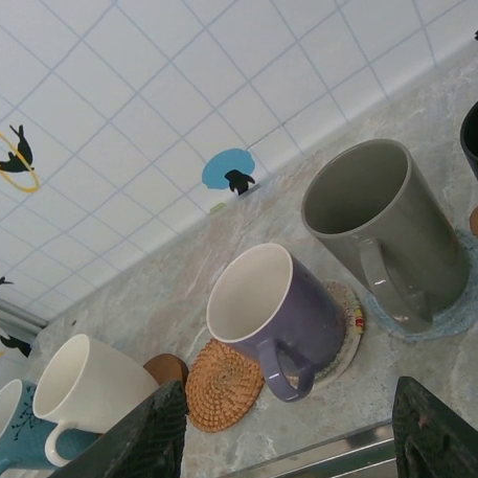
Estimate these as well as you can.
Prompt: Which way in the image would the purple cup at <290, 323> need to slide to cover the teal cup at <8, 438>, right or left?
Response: left

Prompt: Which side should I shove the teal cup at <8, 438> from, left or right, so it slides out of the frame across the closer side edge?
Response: right

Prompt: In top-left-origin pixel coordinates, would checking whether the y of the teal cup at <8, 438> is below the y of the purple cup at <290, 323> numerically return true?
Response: no

